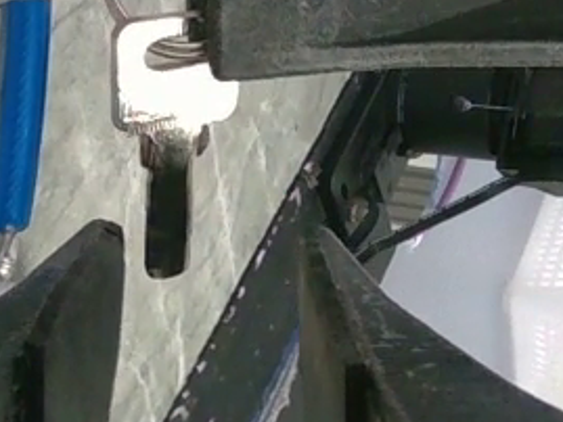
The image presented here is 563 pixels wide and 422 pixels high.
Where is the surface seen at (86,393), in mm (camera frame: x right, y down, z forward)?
(-26, 24, 123)

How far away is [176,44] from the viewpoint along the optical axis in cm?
11.8

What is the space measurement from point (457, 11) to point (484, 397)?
0.062 meters

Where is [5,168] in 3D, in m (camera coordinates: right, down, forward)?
(-0.083, -0.013, 0.269)

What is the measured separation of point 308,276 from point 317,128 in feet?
1.121

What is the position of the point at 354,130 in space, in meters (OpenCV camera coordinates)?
(0.038, -0.043, 0.480)

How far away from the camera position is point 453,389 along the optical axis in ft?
0.271

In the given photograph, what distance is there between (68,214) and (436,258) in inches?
15.11

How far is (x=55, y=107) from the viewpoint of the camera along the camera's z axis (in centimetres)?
29.6

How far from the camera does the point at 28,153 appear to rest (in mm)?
271

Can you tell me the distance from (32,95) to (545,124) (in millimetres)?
281

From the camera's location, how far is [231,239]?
1.331 feet

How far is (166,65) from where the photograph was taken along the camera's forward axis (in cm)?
11.9

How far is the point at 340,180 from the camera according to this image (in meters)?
0.472

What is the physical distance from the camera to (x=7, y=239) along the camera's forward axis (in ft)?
0.883

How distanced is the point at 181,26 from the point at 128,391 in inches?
10.22

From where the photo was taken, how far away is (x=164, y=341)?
37.1cm

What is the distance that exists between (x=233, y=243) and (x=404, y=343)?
1.027ft
